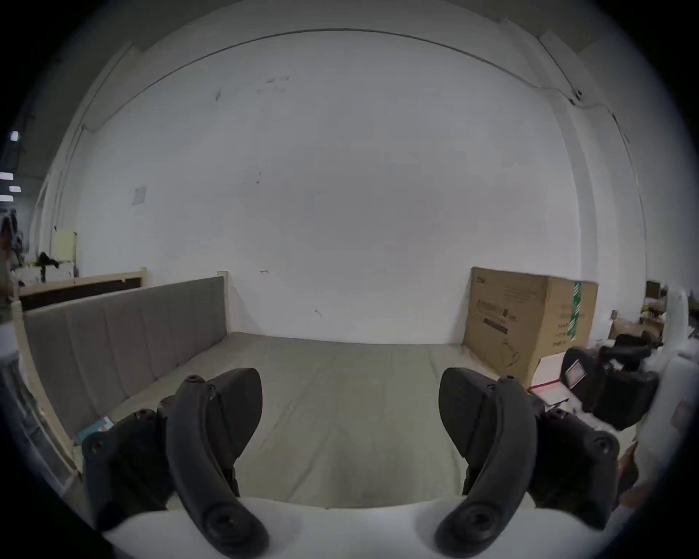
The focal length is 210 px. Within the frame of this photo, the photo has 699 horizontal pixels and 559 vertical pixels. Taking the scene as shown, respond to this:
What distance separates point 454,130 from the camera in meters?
1.02

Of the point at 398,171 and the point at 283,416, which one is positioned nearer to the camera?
the point at 283,416

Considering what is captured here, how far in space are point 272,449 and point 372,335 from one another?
0.87 metres

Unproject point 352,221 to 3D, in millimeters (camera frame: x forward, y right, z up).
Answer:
(1119, 15, 328)

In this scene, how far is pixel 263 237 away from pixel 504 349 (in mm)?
1419

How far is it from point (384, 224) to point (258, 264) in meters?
0.77

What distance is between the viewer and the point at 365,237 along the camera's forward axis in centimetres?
112.7

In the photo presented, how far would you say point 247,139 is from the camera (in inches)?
41.67

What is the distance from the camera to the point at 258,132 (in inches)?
41.42

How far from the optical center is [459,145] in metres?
1.03

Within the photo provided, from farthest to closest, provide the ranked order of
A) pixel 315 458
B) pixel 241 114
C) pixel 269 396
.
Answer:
pixel 241 114, pixel 269 396, pixel 315 458

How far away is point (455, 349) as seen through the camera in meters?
1.09

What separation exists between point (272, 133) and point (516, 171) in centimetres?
169.9

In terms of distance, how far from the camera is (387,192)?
1.09 m

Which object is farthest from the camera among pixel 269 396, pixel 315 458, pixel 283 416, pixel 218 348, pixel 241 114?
pixel 241 114

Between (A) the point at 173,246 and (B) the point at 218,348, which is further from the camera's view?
(A) the point at 173,246

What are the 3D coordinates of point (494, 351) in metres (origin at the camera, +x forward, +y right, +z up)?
(0.849, 0.736, -0.363)

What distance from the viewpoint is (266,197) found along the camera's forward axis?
3.630 ft

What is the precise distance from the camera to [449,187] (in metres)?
1.08

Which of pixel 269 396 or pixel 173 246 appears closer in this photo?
pixel 269 396

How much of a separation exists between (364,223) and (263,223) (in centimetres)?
59.1

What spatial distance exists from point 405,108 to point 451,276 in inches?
44.42

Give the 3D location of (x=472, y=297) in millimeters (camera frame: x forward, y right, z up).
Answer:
(1143, 758, -108)
